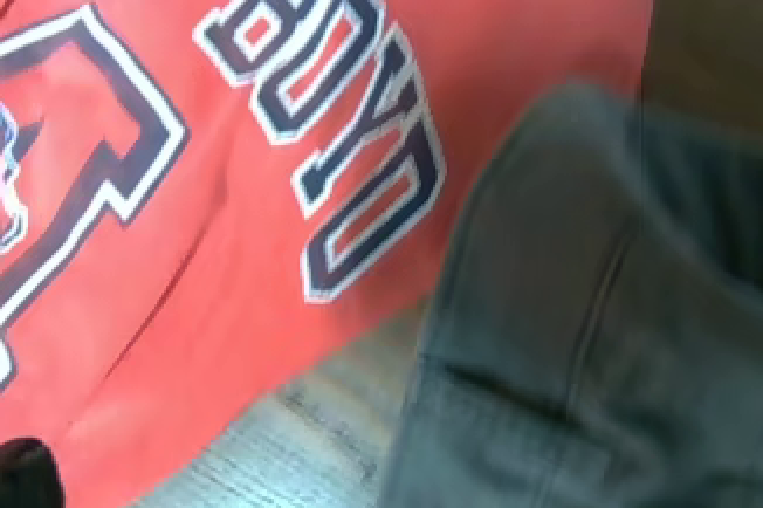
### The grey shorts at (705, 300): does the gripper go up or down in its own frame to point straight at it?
It's down.

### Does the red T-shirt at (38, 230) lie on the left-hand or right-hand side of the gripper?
From what I can see, left.

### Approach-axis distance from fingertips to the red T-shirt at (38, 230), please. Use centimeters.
About 10.2 cm along the axis.

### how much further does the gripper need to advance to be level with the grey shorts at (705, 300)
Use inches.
3.8 in along the approach axis.

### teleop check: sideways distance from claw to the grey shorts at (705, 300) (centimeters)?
Just about 7.4 cm right.

